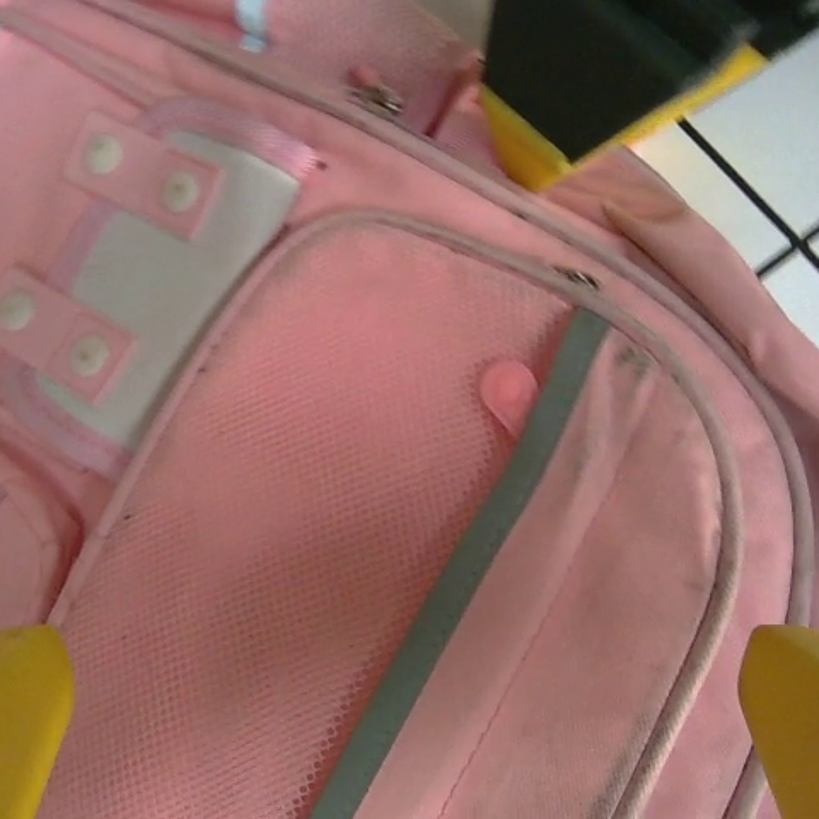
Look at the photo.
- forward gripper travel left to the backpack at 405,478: 3.1 inches
